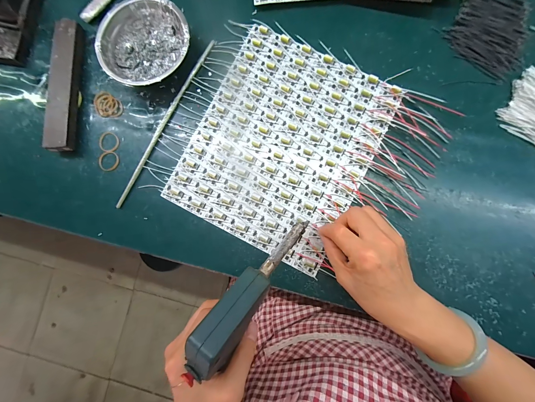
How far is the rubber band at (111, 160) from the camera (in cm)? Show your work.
Opposite edges: (98, 161), (119, 161)
Physical size ≈ 3.2 cm
Apparent size = 119 - 98 = 21 px
Focal length ≈ 230 px
Distance from the camera = focal length · physical size / apparent size = 230 · 3.2 / 21 = 35.0 cm
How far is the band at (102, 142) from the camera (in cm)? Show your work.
Opposite edges: (98, 141), (119, 141)
Physical size ≈ 3.1 cm
Apparent size = 119 - 98 = 21 px
Distance from the camera = focal length · physical size / apparent size = 230 · 3.1 / 21 = 34.0 cm
